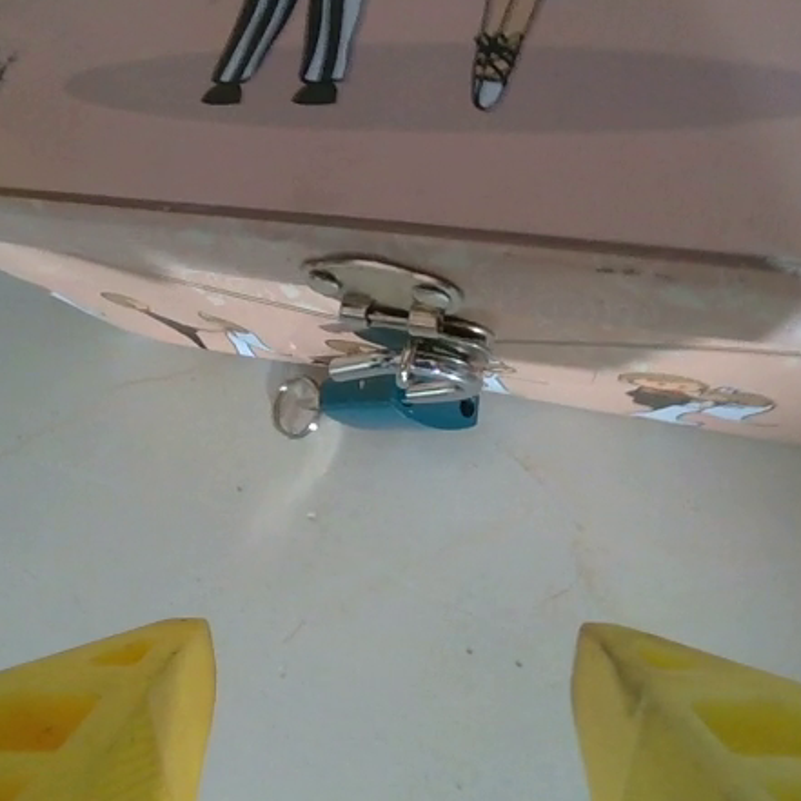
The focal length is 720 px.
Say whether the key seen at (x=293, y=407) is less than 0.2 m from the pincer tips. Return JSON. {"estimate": true}
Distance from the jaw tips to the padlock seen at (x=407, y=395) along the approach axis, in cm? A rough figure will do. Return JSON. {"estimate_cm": 5}
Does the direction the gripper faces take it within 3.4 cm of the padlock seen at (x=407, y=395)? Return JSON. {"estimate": true}
